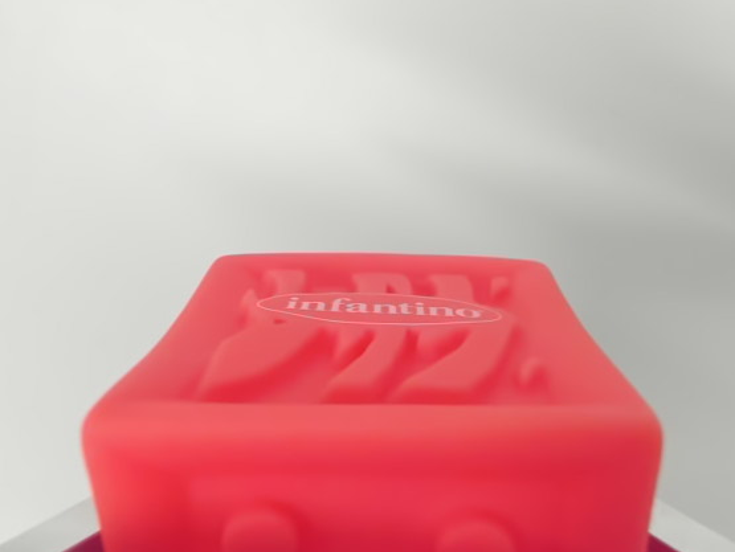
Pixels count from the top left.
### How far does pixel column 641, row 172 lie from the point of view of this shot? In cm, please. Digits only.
24.0

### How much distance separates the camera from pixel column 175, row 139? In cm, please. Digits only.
24.3

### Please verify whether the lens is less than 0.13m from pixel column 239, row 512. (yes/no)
Yes.

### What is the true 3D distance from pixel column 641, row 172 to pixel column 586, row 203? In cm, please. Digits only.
2.2

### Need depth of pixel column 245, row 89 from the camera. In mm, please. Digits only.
237

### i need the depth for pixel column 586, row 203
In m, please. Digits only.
0.244

